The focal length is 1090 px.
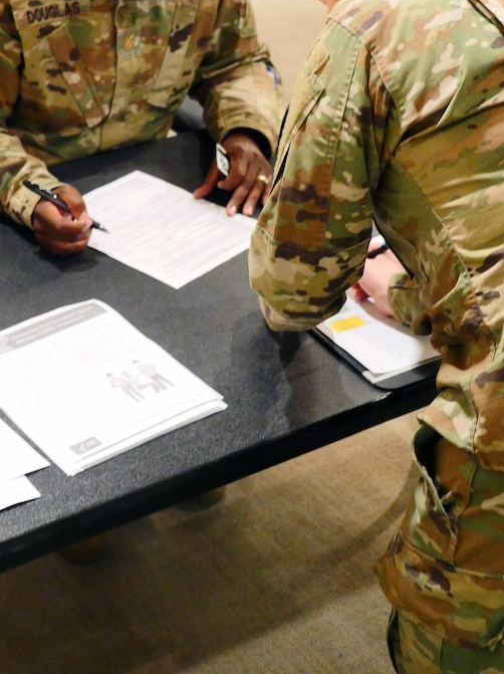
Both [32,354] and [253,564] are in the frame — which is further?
[253,564]

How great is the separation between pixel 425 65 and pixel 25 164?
773mm

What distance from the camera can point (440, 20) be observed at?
1042 mm

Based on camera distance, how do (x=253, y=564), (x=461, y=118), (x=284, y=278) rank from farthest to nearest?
1. (x=253, y=564)
2. (x=284, y=278)
3. (x=461, y=118)

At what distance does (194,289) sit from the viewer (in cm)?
152

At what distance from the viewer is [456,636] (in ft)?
3.91

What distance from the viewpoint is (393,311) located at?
146 cm

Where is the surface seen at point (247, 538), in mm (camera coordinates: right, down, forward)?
(-8, 380, 2081)

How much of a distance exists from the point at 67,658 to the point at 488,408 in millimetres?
1066

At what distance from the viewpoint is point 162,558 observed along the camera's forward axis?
204 centimetres

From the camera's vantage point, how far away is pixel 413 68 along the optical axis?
104cm

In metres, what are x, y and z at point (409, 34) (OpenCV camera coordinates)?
(0.15, -0.30, 1.05)

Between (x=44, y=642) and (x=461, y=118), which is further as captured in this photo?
(x=44, y=642)

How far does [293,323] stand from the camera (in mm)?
1304

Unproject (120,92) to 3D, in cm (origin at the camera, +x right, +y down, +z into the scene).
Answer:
(-22, -42, 185)

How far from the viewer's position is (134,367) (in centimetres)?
136

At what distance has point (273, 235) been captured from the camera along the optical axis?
4.00 ft

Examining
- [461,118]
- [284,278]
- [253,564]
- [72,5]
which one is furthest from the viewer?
[253,564]

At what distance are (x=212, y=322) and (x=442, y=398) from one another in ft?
1.36

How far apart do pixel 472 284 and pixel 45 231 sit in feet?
2.39

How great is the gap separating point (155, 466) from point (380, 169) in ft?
1.34

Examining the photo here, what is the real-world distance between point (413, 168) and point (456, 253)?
10 centimetres
